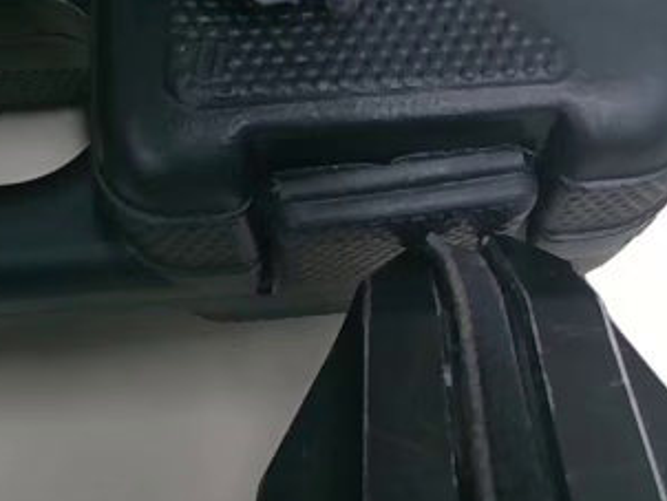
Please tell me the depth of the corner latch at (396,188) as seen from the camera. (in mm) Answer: 87 mm
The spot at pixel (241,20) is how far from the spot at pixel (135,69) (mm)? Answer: 11 mm
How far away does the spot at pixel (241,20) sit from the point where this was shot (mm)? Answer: 83 mm
